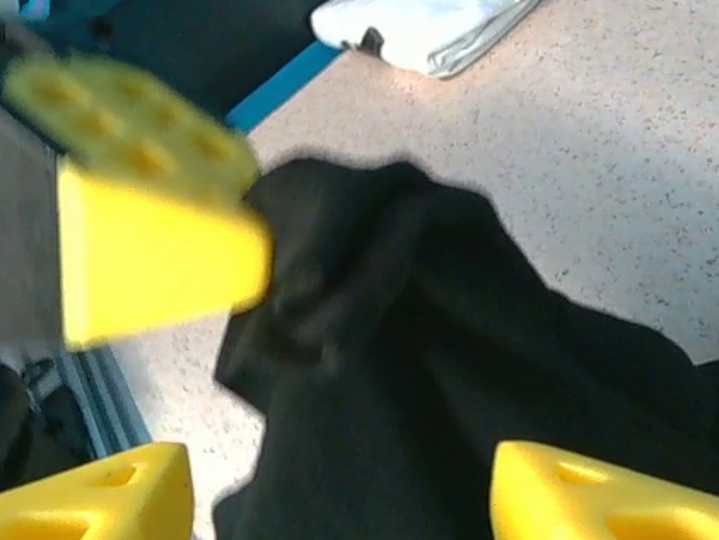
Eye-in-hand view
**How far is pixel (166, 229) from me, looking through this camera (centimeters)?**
Estimated at 11.4 cm.

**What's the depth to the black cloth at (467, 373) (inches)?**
5.8 in from the camera.

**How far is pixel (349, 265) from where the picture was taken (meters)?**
Roughly 0.118 m from the viewpoint.

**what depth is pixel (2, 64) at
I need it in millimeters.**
Roughly 124 mm.

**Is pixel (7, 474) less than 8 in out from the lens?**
No

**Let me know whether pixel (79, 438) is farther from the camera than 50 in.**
No

